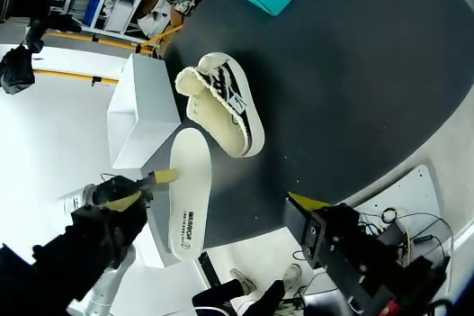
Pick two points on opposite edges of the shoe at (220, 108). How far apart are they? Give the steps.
Physical span ≈ 12.5 cm
Edge pixels: (193, 120), (251, 96)
Span in the image = √((251 - 193)² + (120 - 96)²) = 63 px
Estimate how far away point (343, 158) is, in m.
0.25
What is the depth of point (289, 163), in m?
0.32
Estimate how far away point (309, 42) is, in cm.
29.4
